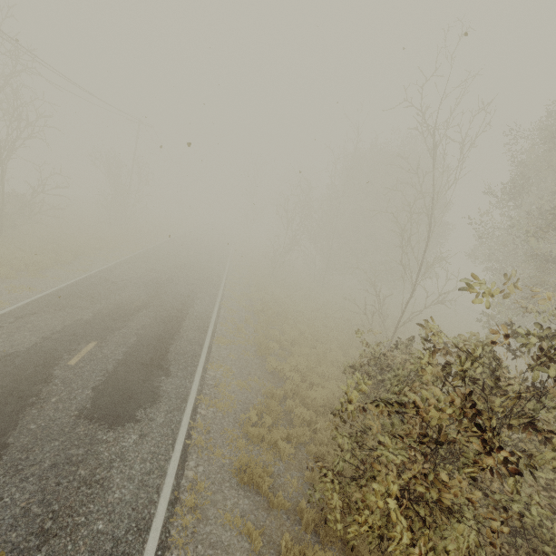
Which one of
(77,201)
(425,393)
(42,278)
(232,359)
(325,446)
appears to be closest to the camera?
(425,393)

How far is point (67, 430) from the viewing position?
6459 millimetres

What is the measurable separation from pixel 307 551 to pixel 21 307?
12.4 meters

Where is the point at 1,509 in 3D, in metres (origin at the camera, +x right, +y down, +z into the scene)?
(-4.51, 3.77, 4.78)

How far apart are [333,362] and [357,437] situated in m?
8.20

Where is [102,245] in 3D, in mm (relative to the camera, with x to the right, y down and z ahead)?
(-13583, -2540, 22501)

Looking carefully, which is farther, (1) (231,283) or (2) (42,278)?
(1) (231,283)

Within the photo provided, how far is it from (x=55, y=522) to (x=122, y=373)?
4.23 meters

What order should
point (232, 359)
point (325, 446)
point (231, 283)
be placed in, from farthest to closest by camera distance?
point (231, 283)
point (232, 359)
point (325, 446)

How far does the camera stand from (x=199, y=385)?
30.8 ft

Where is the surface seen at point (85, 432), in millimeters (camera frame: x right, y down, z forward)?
(-4302, 3452, 6546)

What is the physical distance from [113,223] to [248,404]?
97.2 ft

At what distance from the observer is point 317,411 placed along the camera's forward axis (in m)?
9.98

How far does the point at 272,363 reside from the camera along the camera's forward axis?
11.5 meters

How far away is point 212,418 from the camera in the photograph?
833 cm

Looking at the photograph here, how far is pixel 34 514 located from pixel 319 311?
684 inches

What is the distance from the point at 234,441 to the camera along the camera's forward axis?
303 inches

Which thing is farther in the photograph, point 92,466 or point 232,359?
point 232,359

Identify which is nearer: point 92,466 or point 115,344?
point 92,466
